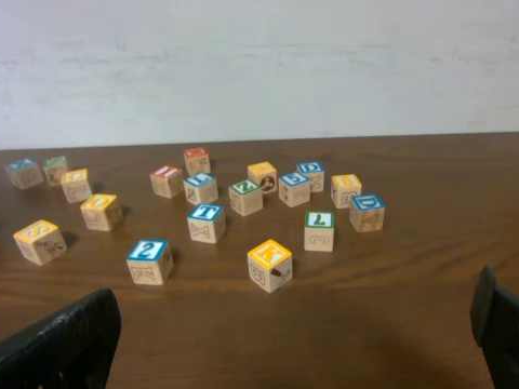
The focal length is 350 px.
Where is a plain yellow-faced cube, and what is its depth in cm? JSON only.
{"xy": [345, 188], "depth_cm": 41.9}
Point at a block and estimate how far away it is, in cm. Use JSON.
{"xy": [270, 270], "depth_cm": 30.4}
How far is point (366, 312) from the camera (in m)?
0.299
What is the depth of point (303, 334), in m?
0.282
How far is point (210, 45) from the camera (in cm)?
53.7
